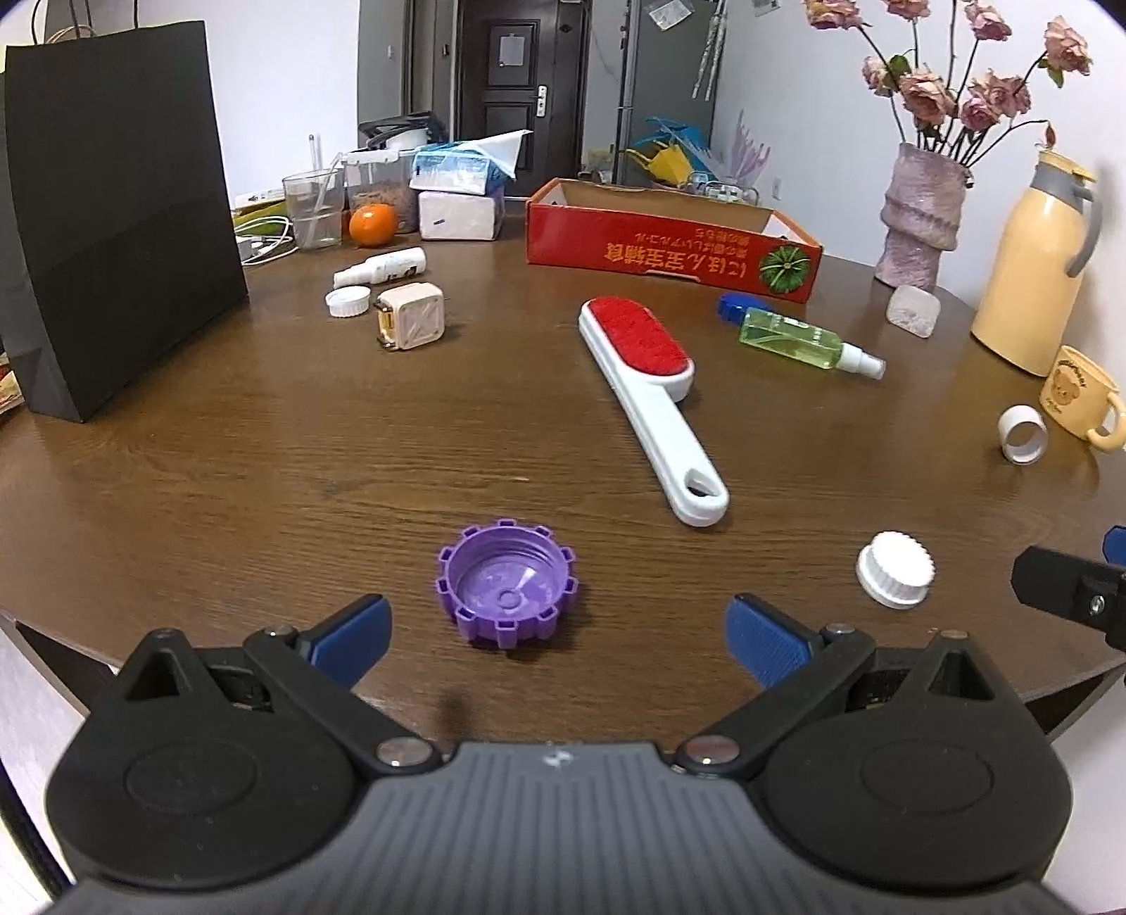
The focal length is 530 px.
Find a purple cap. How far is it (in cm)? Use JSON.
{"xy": [506, 585], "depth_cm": 20.8}
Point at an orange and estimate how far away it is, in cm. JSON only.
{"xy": [373, 224], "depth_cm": 58.1}
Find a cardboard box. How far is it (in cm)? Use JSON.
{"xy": [580, 224], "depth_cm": 51.1}
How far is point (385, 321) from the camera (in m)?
0.37
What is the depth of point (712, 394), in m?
0.35
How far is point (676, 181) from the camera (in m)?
2.43
